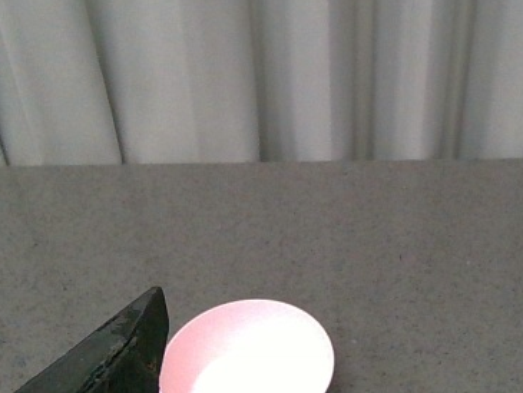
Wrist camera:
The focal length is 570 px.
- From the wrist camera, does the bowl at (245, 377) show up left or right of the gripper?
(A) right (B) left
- B
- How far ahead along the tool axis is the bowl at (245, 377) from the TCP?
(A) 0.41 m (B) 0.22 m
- B
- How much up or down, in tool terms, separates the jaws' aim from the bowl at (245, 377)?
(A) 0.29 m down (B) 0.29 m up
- A
